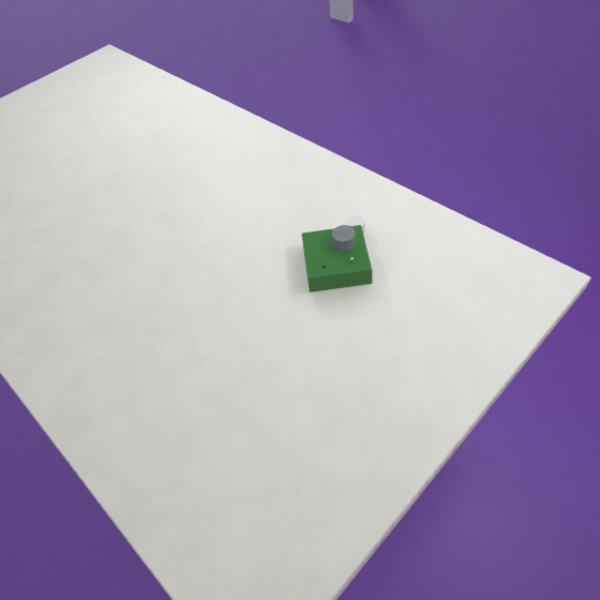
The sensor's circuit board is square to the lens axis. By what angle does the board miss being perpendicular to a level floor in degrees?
approx. 51°

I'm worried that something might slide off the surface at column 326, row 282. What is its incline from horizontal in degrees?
approx. 89°

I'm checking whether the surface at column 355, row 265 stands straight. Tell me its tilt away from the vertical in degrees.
approx. 86°

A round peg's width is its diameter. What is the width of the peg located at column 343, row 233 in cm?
approx. 4 cm

